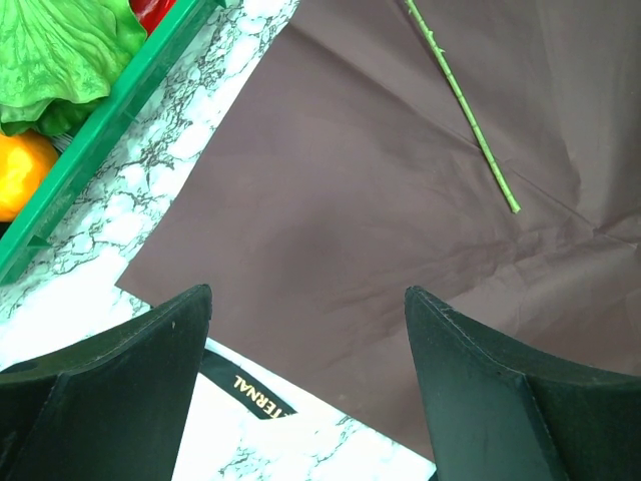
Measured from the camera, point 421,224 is 36 centimetres away.
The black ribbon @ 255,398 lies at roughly 35 centimetres from the camera.
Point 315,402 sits 35 centimetres from the camera.
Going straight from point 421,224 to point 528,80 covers 18 centimetres.
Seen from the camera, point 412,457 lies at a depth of 36 centimetres.
